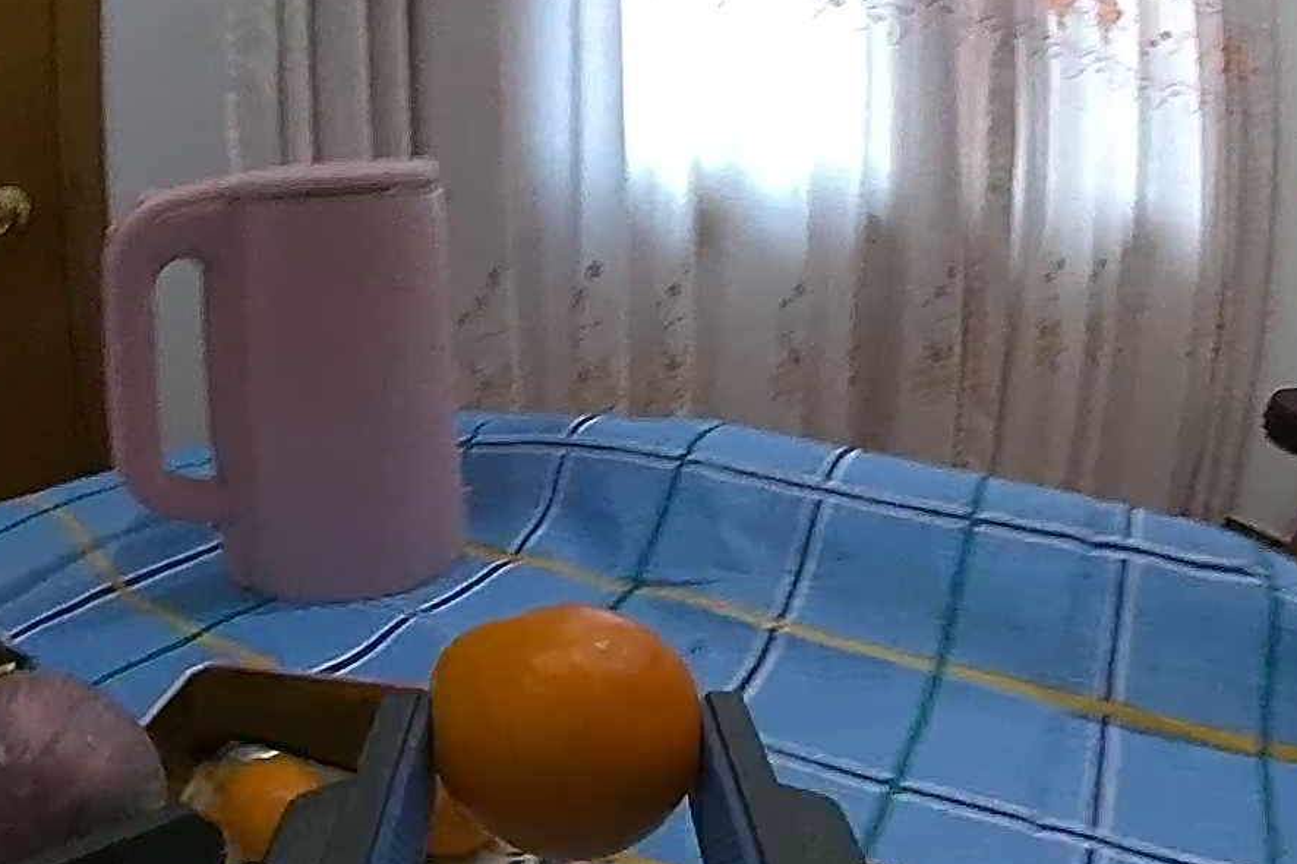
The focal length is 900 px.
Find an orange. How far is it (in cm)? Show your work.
Location: (564, 715)
Opposite edges: (432, 732), (699, 732)
Apparent size = 699 − 432 = 267 px
Actual size ≈ 3.3 cm
Depth = focal length × actual size / apparent size = 900 × 3.3 / 267 = 11.1 cm
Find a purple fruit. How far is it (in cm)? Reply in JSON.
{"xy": [28, 760], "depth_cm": 12.0}
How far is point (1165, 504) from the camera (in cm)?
183.0
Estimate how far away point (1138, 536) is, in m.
0.352
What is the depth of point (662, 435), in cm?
50.2
